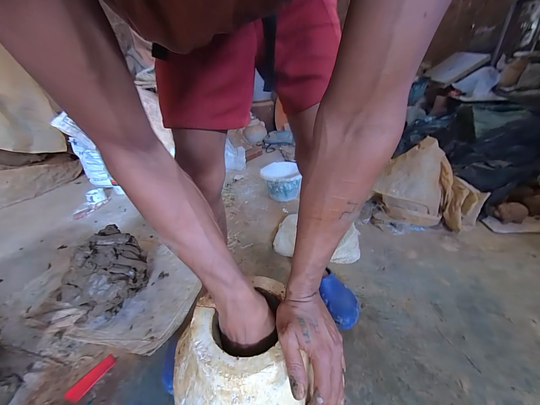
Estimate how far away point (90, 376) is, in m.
0.613
